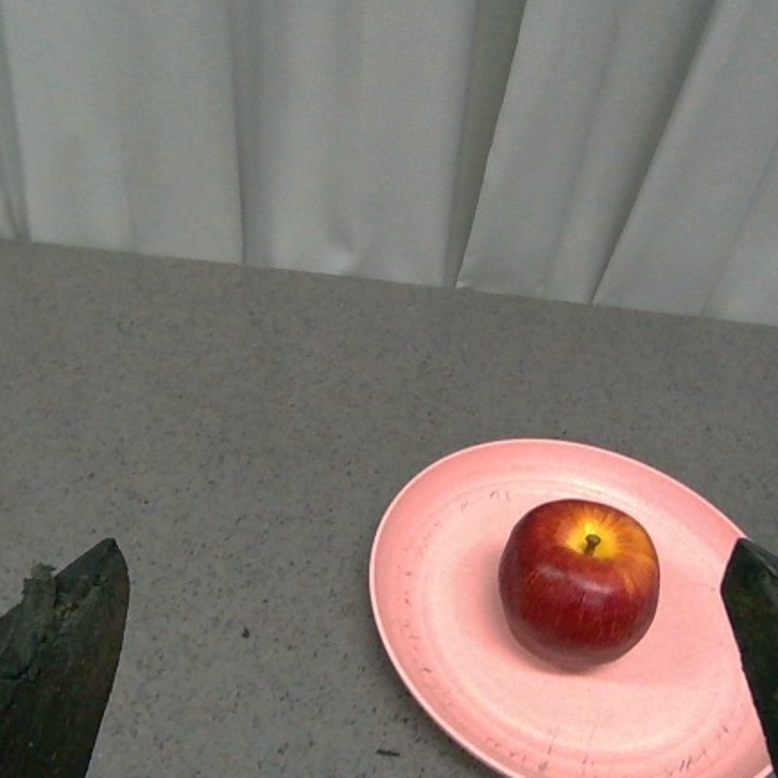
Input: Should the camera pan right to bring the apple at pixel column 578, row 576 to the centre of the shot?
(A) no
(B) yes
Output: B
Input: Suppose I mirror this picture across its vertical axis. Would the apple at pixel column 578, row 576 then appear on the left or right?
(A) right
(B) left
Output: B
